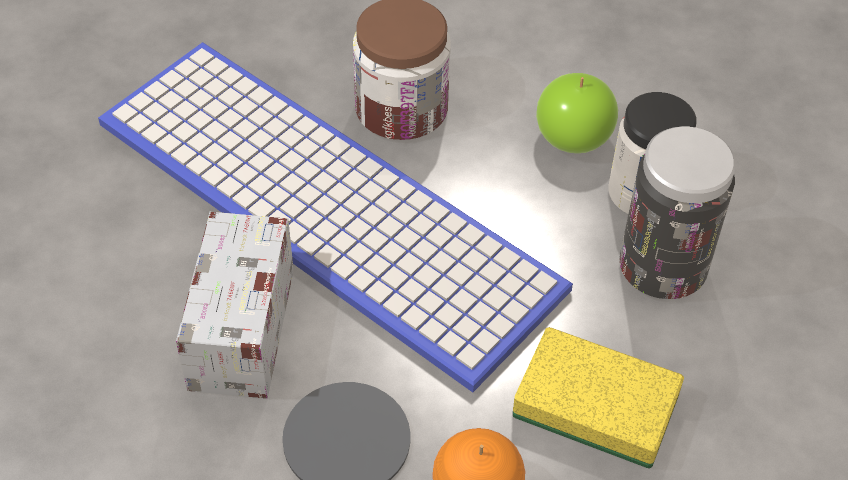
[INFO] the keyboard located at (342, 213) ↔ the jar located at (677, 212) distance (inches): 11.3
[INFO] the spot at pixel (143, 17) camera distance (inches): 51.8
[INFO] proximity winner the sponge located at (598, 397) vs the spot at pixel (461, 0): sponge located at (598, 397)
